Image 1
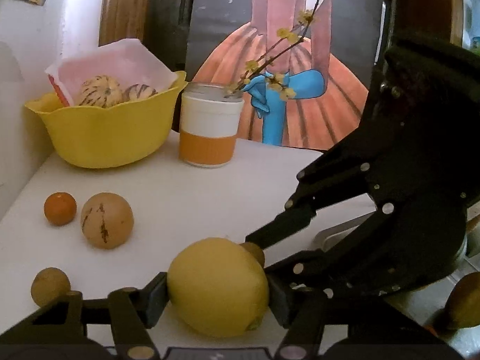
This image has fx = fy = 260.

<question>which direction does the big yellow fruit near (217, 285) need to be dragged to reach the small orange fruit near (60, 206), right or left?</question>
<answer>Left.</answer>
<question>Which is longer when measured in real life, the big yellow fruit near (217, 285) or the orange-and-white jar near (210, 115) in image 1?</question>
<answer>The orange-and-white jar.</answer>
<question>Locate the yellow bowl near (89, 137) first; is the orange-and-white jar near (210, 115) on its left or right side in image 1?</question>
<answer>Right.</answer>
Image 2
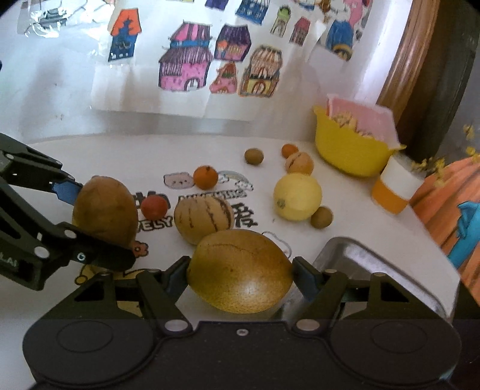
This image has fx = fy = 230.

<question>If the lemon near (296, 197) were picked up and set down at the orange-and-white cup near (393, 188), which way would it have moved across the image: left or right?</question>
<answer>Right.</answer>
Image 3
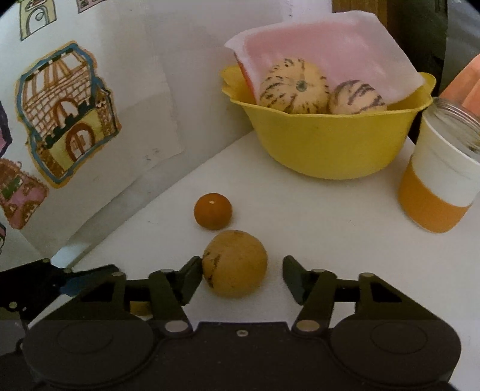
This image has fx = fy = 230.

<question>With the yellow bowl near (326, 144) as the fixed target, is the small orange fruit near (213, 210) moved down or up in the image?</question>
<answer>Up.</answer>
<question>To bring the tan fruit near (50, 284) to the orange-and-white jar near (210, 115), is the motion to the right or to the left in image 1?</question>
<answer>Right.</answer>
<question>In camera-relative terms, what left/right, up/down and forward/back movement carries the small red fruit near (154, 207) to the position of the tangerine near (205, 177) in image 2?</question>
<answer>38 mm right / 34 mm up / 57 mm forward.</answer>
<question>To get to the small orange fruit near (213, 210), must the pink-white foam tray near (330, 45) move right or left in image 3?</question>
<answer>Left.</answer>
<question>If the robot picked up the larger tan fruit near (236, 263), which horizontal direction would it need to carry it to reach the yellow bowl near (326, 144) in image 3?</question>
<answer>Right.</answer>
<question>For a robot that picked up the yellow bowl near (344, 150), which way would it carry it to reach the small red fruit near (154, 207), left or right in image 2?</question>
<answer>Left.</answer>
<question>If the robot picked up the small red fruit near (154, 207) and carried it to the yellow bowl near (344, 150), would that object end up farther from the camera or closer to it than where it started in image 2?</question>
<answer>Farther.</answer>
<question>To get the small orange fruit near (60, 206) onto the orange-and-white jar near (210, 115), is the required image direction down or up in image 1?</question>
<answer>Up.</answer>
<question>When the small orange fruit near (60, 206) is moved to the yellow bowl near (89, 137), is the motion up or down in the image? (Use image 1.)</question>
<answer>Up.</answer>
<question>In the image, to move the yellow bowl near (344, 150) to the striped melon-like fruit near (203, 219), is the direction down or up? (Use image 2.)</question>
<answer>Down.</answer>
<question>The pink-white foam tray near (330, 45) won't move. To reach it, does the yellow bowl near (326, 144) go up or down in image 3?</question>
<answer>Up.</answer>
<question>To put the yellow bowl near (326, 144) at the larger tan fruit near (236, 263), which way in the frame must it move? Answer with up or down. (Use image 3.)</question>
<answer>Down.</answer>
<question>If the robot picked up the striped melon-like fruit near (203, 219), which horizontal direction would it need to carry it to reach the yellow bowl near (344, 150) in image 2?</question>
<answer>Right.</answer>
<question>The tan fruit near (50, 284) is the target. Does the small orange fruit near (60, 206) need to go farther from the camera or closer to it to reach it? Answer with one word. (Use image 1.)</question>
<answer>Closer.</answer>
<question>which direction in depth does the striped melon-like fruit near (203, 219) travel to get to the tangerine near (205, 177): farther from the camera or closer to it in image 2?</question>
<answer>Farther.</answer>
